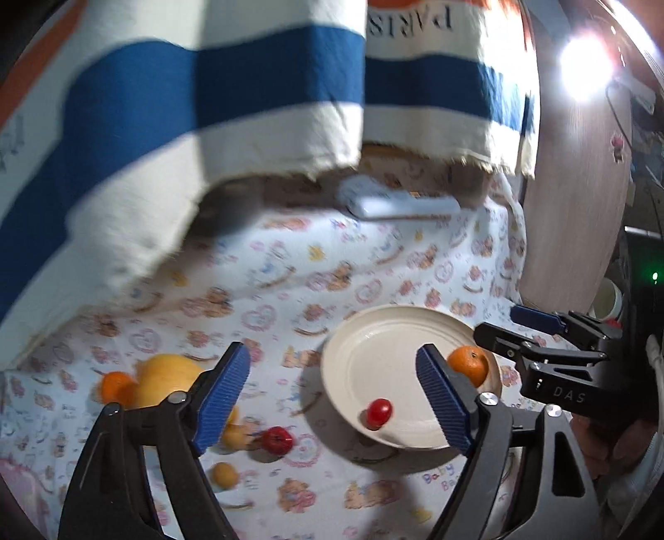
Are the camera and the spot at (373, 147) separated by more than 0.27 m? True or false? True
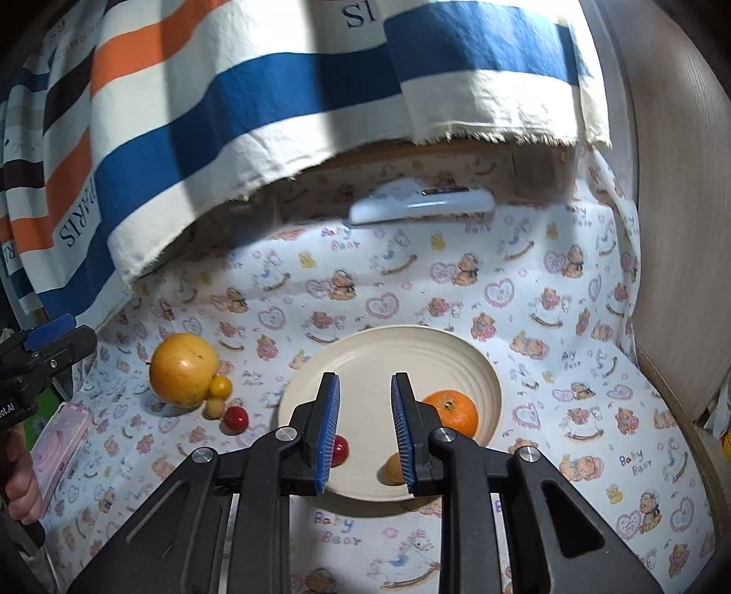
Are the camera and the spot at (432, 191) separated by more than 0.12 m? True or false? True
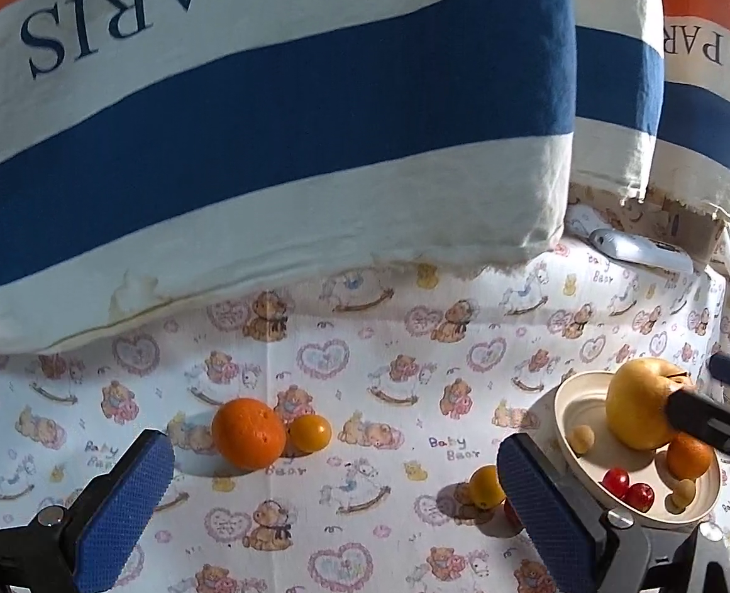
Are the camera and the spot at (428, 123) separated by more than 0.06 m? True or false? True
